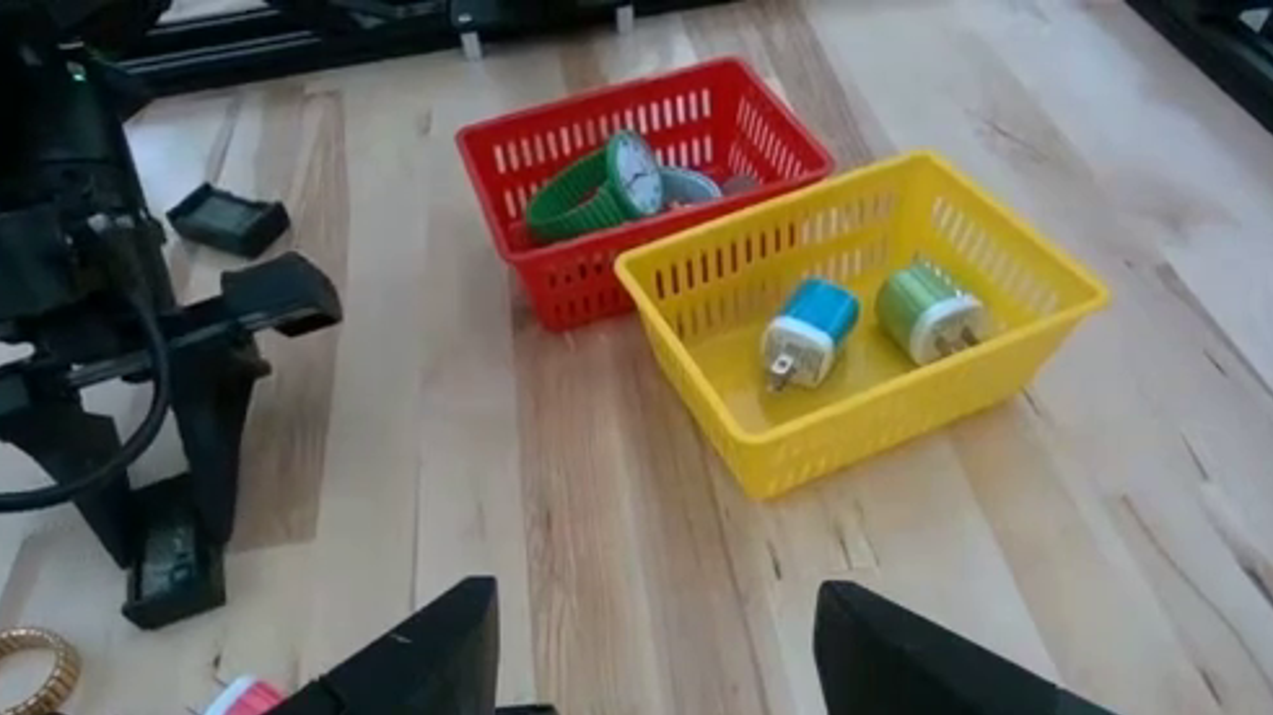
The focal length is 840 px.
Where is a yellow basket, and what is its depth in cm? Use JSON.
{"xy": [735, 441], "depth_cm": 29.2}
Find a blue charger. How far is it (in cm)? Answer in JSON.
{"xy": [810, 332], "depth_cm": 34.1}
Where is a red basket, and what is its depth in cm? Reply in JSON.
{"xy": [530, 161], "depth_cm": 43.5}
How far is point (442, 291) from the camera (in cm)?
43.2
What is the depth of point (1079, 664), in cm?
27.9
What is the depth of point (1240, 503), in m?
0.308
